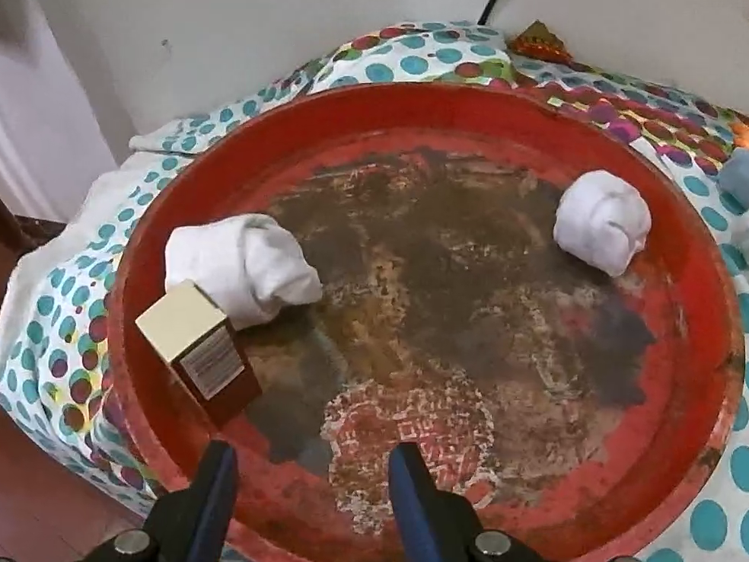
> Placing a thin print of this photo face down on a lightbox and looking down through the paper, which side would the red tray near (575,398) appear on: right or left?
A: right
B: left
B
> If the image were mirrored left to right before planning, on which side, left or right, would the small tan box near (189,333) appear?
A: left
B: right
B
